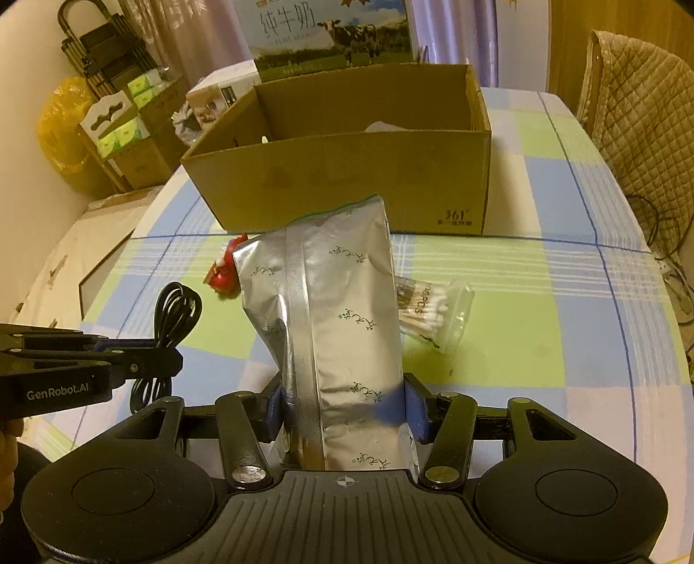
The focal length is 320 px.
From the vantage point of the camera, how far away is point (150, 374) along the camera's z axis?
162 millimetres

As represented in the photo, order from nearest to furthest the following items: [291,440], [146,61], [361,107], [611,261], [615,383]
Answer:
[291,440] → [615,383] → [611,261] → [361,107] → [146,61]

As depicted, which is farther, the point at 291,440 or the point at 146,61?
the point at 146,61

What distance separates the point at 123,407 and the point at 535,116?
77.8 cm

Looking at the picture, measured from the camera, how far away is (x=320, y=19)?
0.40 m

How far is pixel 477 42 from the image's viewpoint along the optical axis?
41.96 inches

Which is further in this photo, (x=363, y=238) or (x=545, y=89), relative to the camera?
(x=545, y=89)

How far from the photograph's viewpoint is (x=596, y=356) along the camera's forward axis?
23.2 centimetres

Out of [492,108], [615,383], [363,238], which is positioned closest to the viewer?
[363,238]

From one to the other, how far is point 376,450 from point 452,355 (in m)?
0.18

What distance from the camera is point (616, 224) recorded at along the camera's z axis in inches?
12.25

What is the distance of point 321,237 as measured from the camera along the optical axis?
13.7cm

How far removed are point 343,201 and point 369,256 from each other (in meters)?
0.23

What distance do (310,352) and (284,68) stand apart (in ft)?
1.81

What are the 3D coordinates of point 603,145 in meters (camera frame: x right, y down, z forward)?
(0.551, -0.305, 0.505)

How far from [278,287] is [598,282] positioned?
328mm

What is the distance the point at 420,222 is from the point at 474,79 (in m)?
0.20

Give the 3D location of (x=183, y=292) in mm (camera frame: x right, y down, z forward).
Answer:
(-109, 6, 202)

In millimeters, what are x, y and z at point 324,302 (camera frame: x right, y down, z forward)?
(-9, 8, 124)

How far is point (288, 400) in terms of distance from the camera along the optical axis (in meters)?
0.11

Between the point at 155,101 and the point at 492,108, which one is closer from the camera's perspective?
the point at 492,108

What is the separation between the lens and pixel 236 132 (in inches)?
16.75

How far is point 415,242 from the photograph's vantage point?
14.08 inches
